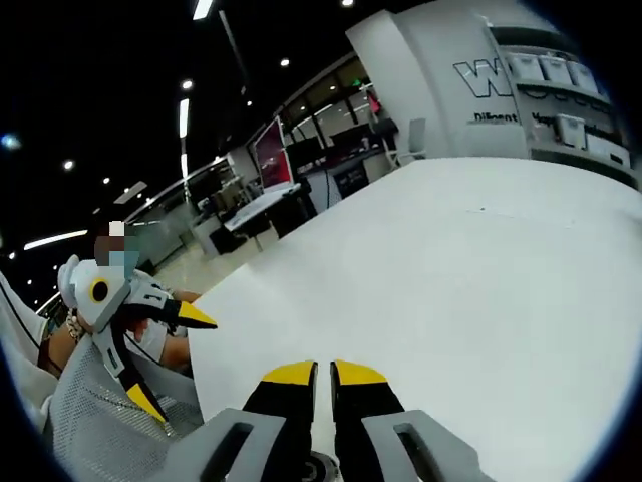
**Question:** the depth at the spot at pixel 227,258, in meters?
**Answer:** Estimated at 3.266 meters.

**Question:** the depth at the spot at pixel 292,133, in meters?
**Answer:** Estimated at 4.082 meters.

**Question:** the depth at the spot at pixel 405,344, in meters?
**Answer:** Estimated at 0.196 meters.

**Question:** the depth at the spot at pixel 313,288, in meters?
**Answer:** Estimated at 0.348 meters.

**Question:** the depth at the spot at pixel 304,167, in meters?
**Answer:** Estimated at 2.582 meters.

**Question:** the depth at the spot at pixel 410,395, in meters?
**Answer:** Estimated at 0.147 meters.

